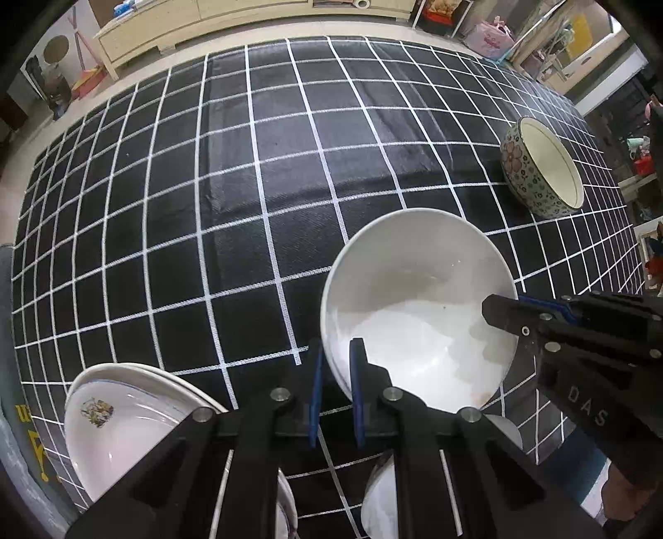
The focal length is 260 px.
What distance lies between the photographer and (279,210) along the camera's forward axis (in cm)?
17.6

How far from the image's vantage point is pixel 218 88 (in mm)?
190

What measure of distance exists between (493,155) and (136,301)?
0.364 metres

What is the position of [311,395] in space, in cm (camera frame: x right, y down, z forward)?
(-0.8, 4.0, 8.0)

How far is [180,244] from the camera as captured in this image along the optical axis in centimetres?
16.3

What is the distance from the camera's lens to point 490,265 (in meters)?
0.136

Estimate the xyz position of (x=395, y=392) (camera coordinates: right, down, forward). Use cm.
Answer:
(2.0, 3.8, 7.6)

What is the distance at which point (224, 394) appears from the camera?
0.495 feet

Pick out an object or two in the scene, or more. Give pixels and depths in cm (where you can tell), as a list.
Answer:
- cabinet [186,29]
- flower-patterned bowl [538,170]
- plain white bowl [414,314]: 15.8 cm

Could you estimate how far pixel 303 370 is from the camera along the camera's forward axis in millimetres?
93

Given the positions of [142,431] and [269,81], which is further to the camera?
[269,81]

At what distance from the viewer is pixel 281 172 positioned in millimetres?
181

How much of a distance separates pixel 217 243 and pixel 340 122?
147 millimetres

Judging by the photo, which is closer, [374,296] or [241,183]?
[374,296]

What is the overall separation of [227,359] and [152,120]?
253 mm

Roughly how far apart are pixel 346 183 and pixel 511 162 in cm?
15.4

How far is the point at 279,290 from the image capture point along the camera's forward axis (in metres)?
0.167

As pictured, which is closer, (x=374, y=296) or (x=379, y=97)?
(x=374, y=296)
